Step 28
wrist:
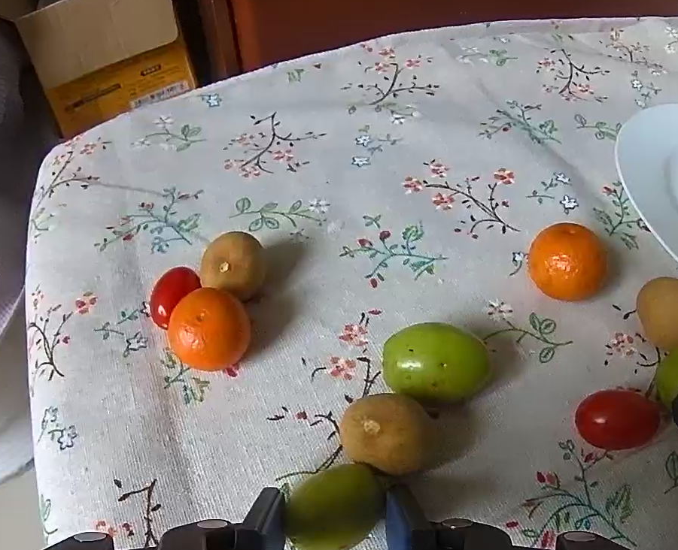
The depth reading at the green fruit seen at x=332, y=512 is 13.2 cm.
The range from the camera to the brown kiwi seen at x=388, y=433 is 15.8 cm.
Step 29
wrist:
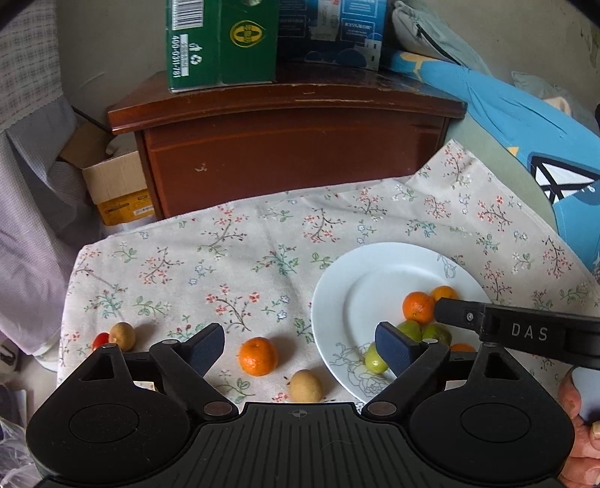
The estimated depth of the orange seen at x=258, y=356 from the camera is 20.8 cm.
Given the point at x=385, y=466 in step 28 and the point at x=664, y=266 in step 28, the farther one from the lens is the point at x=664, y=266 in step 28.
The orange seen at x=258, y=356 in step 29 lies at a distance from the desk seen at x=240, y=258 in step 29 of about 13.1 cm.
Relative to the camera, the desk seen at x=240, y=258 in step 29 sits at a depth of 30.8 cm.
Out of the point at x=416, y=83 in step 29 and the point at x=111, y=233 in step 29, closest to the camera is the point at x=416, y=83 in step 29.
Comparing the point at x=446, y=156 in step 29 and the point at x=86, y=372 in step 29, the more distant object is the point at x=446, y=156 in step 29.
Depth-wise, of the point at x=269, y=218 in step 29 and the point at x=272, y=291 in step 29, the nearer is the point at x=272, y=291 in step 29.
